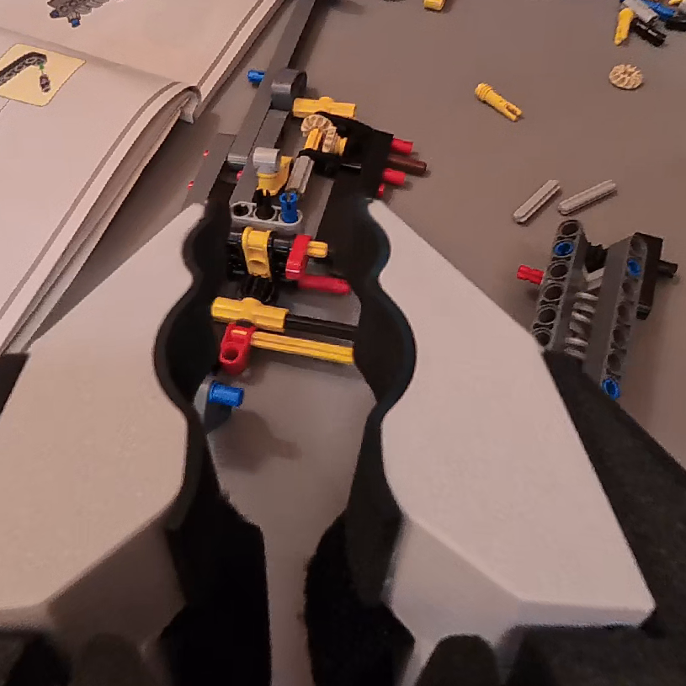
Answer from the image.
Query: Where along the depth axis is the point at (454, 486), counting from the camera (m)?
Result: 0.079 m
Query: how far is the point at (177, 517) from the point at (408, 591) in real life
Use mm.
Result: 26 mm
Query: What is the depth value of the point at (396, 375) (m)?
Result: 0.100 m
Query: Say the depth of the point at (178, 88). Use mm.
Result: 242 mm
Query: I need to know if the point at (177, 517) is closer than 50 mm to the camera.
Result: no
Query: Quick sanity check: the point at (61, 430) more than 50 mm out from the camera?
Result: yes
